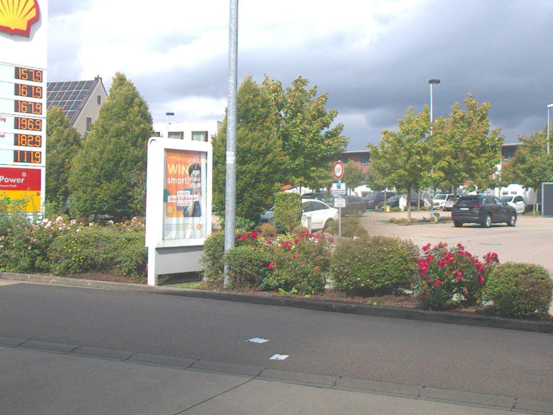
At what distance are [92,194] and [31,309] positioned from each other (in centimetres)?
2305

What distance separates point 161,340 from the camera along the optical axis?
781 cm

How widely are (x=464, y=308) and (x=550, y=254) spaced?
12522 mm

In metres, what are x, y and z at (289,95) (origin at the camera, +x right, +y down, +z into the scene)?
(0.60, -5.07, 32.58)

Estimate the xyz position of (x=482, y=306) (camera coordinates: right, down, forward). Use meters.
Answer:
(2.86, 1.31, 9.53)

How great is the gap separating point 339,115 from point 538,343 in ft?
80.0

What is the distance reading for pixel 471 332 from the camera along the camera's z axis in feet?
27.0

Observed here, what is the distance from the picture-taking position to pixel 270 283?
38.3 ft

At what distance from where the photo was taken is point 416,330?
27.9ft

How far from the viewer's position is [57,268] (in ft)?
44.4

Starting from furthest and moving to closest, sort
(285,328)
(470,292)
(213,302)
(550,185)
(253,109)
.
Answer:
1. (550,185)
2. (253,109)
3. (213,302)
4. (470,292)
5. (285,328)

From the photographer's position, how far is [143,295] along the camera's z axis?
1159 centimetres

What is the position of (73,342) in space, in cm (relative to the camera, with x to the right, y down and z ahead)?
(-225, 143, 766)

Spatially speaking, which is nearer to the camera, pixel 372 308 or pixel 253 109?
pixel 372 308

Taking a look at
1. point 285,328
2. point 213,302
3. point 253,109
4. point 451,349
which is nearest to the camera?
point 451,349

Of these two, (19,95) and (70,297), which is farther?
(19,95)

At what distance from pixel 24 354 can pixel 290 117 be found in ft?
80.8

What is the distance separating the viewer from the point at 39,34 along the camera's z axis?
1782 cm

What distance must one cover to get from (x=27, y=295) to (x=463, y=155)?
3609 cm

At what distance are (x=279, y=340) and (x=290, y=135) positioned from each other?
75.3 ft

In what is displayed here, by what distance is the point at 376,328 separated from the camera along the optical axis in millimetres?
8553

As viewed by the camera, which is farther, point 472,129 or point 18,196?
point 472,129

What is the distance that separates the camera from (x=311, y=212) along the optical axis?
29.6m
